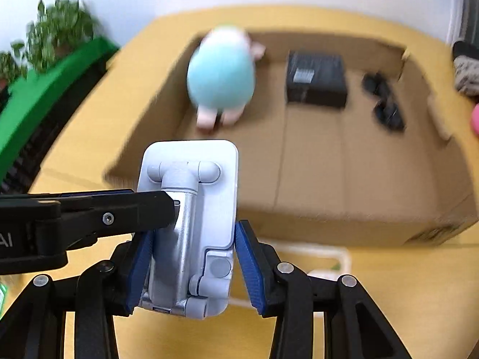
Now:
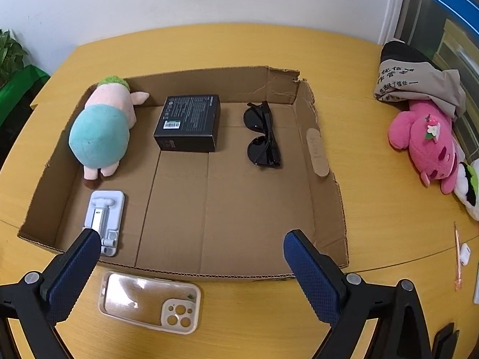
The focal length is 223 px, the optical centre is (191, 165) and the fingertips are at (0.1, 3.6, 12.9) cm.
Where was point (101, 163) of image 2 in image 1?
[229, 102]
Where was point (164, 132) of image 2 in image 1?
[297, 82]
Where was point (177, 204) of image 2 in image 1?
[316, 154]
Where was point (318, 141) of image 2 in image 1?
[436, 108]
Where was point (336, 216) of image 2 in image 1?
[461, 177]
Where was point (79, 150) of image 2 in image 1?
[204, 81]
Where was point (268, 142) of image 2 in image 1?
[391, 106]
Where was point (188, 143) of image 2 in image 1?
[321, 96]
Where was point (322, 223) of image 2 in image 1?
[445, 185]
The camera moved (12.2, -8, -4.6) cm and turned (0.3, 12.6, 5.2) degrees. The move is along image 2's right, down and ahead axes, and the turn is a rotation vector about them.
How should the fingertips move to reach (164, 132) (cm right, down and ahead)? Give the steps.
Match in image 1: (297, 82)
Lens distortion: too large to triangulate
Depth ≈ 35.7 cm
Right of the camera = (x - centre x) * depth / focal length = (164 - 191) * 35.7 / 223 = -4.3 cm
Down from the camera = (y - centre y) * depth / focal length = (132 - 165) * 35.7 / 223 = -5.3 cm
Offset = (right, down, depth) - fingertips = (-4.3, -5.3, 35.7) - (0.1, 3.6, 12.9) = (-4.4, -8.9, 22.8) cm
Between the fingers? no
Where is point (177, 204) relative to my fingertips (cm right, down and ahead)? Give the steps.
Match in image 1: (316, 154)
Lens distortion: too large to triangulate
Depth ≈ 33.3 cm
Right of the camera = (x - centre x) * depth / focal length = (177 - 191) * 33.3 / 223 = -2.1 cm
Down from the camera = (y - centre y) * depth / focal length = (204 - 165) * 33.3 / 223 = 5.8 cm
Offset = (right, down, depth) - fingertips = (-2.1, 5.8, 33.3) - (0.1, 3.6, 12.9) = (-2.2, 2.2, 20.4) cm
Between the fingers? no
